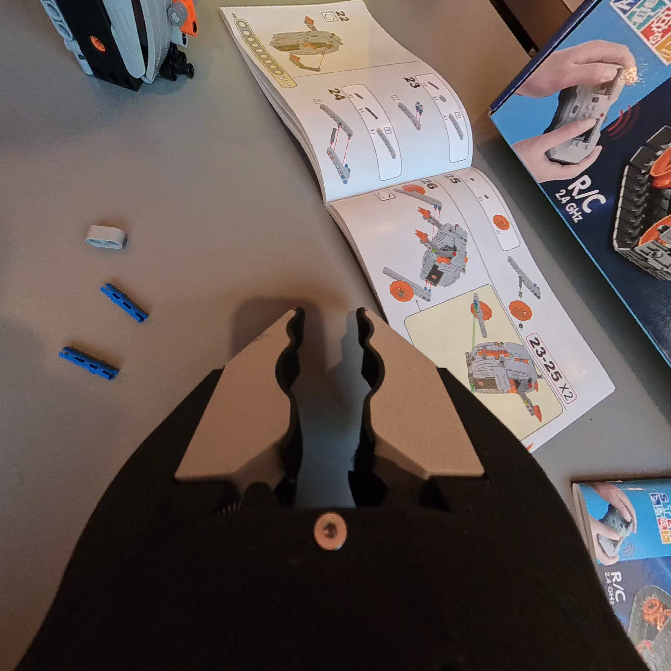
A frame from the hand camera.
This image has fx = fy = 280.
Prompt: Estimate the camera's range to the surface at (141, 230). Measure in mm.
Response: approximately 151 millimetres

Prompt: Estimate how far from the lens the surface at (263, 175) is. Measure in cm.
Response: approximately 17.7 centimetres

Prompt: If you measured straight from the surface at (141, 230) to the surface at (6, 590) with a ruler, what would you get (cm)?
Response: approximately 15.8 centimetres

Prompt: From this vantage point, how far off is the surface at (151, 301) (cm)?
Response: approximately 14.2 centimetres

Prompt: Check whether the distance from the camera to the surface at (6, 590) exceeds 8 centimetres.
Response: yes

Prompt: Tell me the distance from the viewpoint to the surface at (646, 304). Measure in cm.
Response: approximately 17.0 centimetres

